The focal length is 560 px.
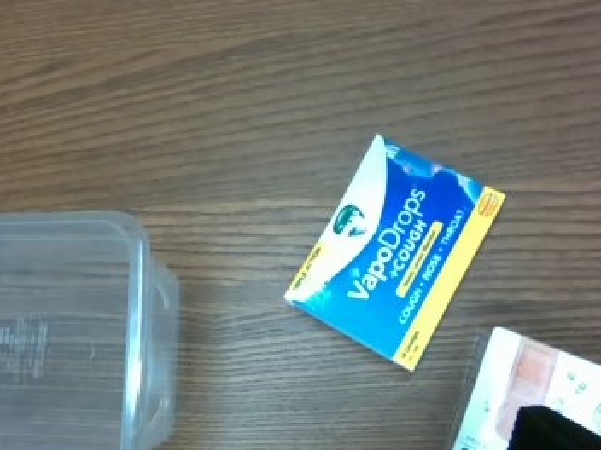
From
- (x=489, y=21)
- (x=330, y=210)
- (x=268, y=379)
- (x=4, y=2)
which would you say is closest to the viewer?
(x=268, y=379)

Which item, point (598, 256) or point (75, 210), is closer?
point (598, 256)

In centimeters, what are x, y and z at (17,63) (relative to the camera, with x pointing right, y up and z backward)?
(-21.7, 12.4, -40.5)

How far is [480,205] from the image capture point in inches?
12.76

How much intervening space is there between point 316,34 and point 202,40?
0.082m

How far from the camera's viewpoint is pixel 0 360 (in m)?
0.347

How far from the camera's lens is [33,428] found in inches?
13.17

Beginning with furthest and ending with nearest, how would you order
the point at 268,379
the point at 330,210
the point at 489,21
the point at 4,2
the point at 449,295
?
the point at 4,2 > the point at 489,21 > the point at 330,210 > the point at 268,379 > the point at 449,295

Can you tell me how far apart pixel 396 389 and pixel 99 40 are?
0.322 m

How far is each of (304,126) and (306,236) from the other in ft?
0.246

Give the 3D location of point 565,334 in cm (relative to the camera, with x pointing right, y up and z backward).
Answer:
(14.9, -6.3, -33.0)

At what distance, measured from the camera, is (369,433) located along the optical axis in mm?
323

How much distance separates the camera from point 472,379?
309 mm

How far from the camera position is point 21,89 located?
399 millimetres

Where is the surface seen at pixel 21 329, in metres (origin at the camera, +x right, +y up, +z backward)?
(-0.187, -0.070, -0.351)

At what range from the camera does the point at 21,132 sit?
15.32 inches

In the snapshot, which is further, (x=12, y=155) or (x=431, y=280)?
(x=12, y=155)

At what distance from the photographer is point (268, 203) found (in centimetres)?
36.2

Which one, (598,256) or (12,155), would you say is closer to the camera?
(598,256)

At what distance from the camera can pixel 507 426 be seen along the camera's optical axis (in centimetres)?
28.4

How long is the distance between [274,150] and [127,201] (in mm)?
106

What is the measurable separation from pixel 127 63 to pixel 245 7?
0.095 m

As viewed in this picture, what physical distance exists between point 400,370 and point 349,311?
52mm
